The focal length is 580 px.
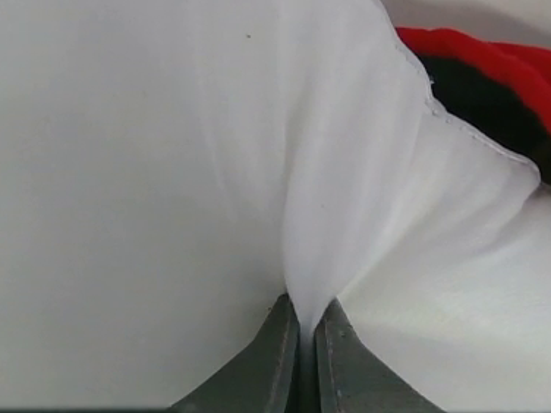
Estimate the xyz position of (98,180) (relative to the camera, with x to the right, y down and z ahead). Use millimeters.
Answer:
(-67, -10, 222)

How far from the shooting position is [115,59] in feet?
0.71

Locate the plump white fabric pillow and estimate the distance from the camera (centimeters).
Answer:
(65, 100), 22.3 centimeters

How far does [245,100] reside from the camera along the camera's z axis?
0.20 meters

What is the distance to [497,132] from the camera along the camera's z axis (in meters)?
0.20

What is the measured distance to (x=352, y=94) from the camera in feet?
0.56

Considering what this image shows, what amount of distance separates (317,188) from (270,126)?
3.5cm

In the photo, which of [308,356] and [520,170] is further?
[520,170]

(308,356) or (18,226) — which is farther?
(18,226)

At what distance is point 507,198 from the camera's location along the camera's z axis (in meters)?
0.18

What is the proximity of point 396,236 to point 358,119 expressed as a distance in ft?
0.12

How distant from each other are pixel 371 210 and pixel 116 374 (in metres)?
0.13

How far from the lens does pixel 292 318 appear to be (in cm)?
12.1

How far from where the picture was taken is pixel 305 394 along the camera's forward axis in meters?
0.11

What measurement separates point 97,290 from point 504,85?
172 mm

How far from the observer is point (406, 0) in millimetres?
239

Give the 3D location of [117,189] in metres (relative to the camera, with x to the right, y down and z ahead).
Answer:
(-0.060, -0.006, 0.221)

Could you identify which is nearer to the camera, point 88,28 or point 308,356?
point 308,356
